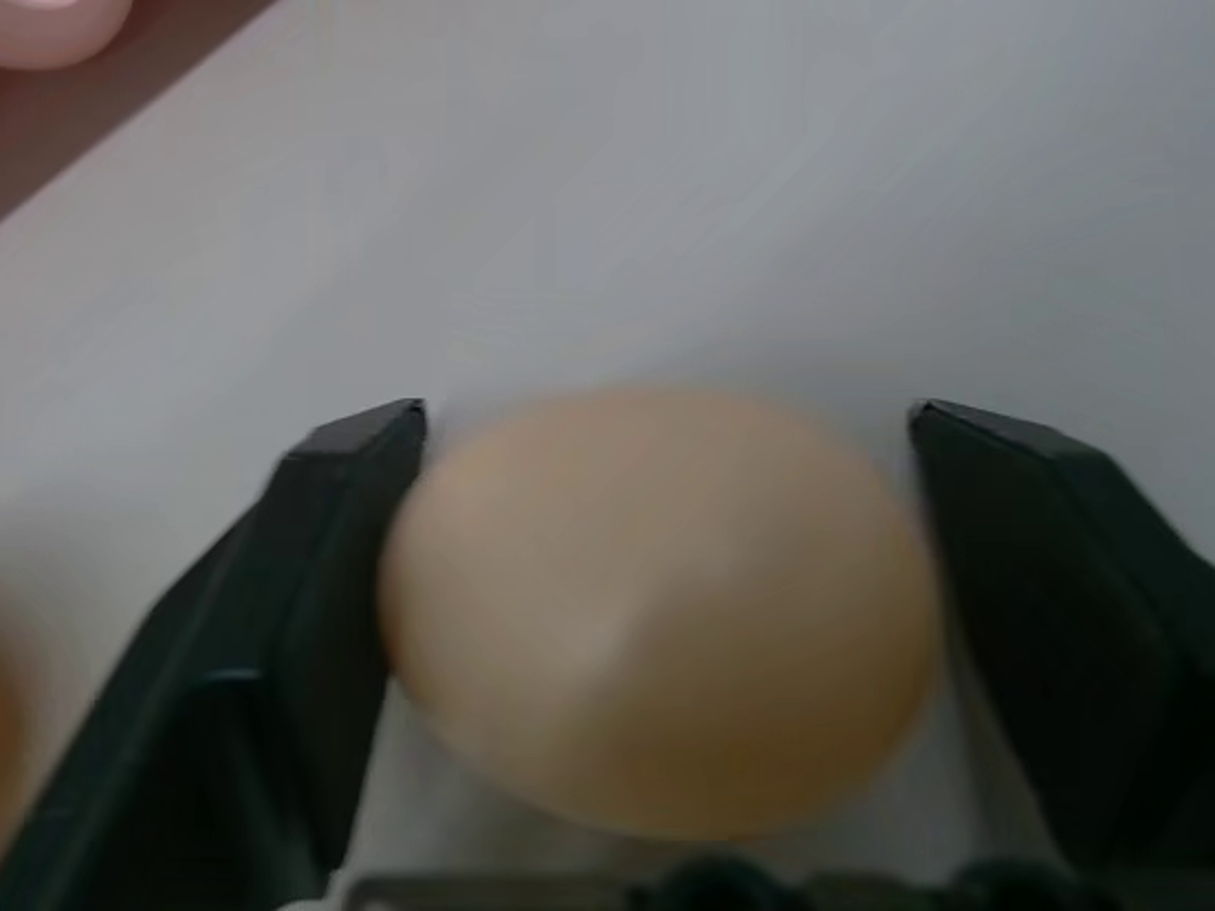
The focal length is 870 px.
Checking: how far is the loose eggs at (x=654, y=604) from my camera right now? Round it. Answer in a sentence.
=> Relative to the camera, the loose eggs at (x=654, y=604) sits at a depth of 7 cm.
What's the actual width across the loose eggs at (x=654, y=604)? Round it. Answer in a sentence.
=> The real width of the loose eggs at (x=654, y=604) is roughly 5 cm.
